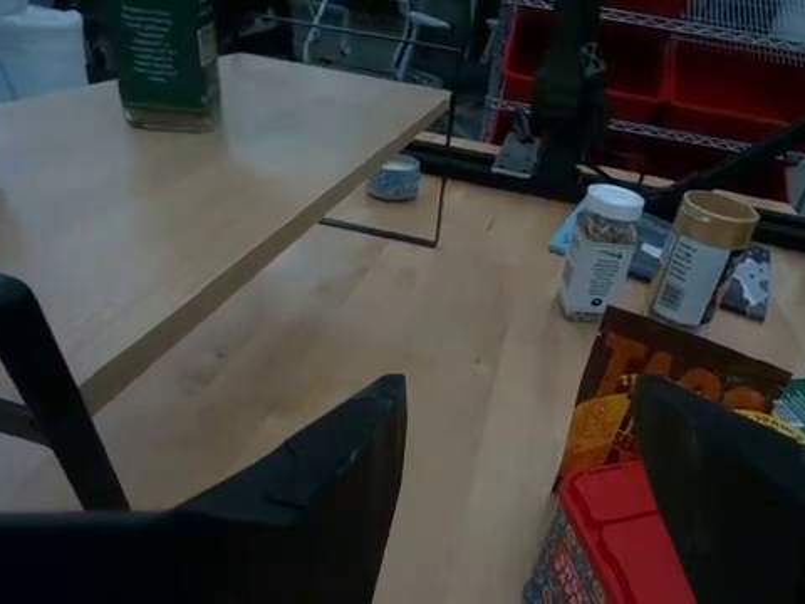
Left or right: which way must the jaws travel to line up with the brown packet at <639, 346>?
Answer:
right
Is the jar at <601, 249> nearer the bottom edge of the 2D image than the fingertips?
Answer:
no
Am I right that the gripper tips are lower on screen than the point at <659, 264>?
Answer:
yes
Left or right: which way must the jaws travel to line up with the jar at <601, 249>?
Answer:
right
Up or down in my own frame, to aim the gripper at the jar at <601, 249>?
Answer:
down
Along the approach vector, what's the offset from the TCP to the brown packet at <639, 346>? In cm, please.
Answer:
12.7 cm
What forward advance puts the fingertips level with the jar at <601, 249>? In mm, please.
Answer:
317 mm
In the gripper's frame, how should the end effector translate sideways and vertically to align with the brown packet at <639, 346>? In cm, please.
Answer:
right: 6.4 cm and down: 4.5 cm
